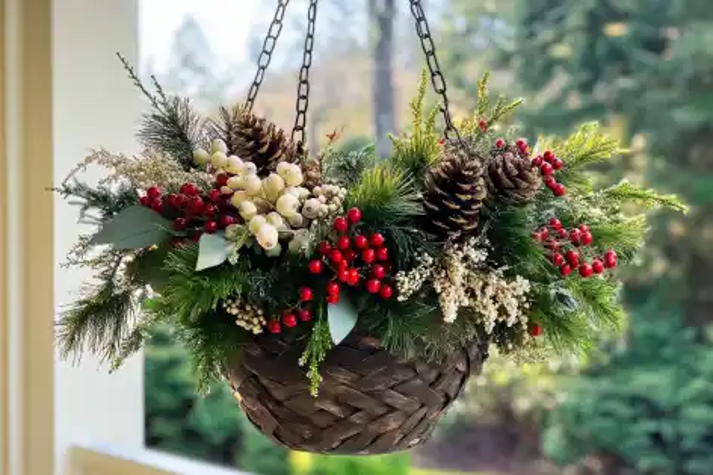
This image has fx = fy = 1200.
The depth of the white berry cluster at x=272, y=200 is 1.21 m.
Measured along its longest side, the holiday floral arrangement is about 0.62 m.
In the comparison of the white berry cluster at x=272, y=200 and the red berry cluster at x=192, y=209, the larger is the white berry cluster.
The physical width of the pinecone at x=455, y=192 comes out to 0.06 m.
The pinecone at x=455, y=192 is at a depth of 1.20 m.
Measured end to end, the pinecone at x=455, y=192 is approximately 0.09 m.
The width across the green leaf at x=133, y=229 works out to 0.04 m.
